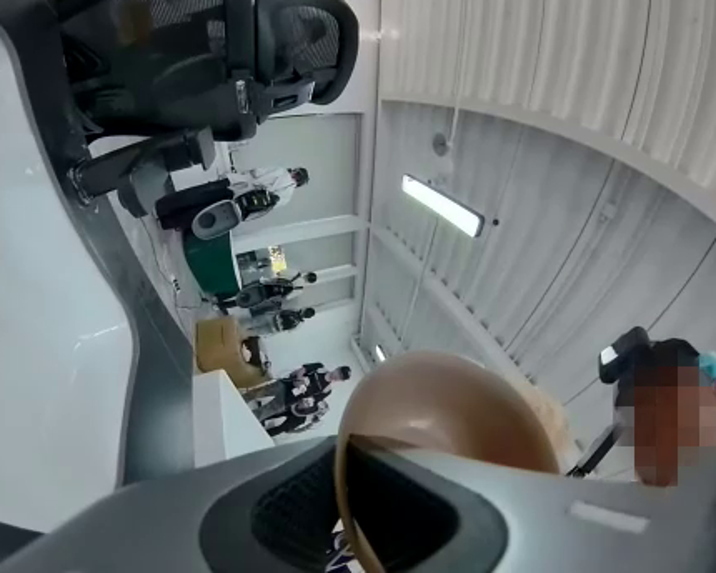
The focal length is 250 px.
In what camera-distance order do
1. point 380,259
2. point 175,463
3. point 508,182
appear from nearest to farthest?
point 175,463 < point 508,182 < point 380,259

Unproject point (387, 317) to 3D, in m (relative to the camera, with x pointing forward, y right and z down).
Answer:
(4.480, 0.526, 0.549)

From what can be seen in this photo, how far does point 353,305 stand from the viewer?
478.4 cm

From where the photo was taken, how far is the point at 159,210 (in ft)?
6.58

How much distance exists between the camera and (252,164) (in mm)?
2966

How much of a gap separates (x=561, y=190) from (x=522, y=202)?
0.35 m

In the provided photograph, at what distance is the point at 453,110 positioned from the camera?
208.4cm

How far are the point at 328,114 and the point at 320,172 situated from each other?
2.601 ft

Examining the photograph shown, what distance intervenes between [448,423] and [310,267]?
4.21 meters

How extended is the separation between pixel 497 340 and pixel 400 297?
180.3cm

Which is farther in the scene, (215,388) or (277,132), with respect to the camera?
(277,132)

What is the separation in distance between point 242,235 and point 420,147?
103.91 inches

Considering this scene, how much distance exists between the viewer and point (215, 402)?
1.07 m

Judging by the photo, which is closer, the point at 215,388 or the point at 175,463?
the point at 175,463

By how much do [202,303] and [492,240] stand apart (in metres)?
3.32

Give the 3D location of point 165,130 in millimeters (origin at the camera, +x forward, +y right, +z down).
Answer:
(484, -469, -404)

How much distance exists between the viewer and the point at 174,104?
1.303ft

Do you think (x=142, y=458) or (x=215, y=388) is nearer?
(x=142, y=458)

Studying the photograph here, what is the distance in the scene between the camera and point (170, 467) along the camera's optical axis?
247 millimetres

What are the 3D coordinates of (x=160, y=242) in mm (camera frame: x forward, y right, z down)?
(1989, -1843, -458)

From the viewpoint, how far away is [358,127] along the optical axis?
3233mm

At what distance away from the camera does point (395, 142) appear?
122.73 inches

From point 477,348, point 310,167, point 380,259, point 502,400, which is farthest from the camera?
point 380,259
